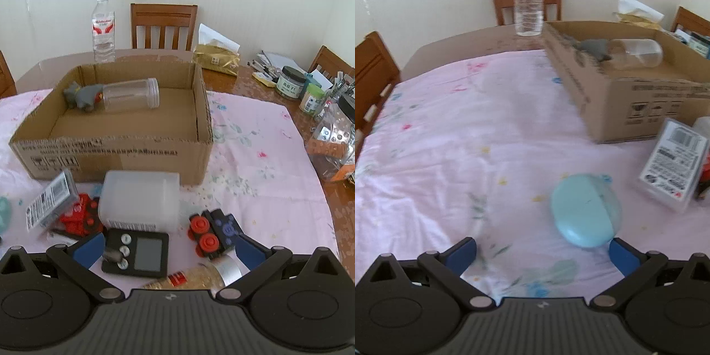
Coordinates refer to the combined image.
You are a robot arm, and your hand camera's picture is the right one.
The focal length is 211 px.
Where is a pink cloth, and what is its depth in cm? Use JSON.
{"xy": [438, 158], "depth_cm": 19.5}
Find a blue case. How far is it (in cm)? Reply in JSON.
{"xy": [585, 210], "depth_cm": 14.3}
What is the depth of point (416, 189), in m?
0.175
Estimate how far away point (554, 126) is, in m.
0.216
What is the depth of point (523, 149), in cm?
19.8
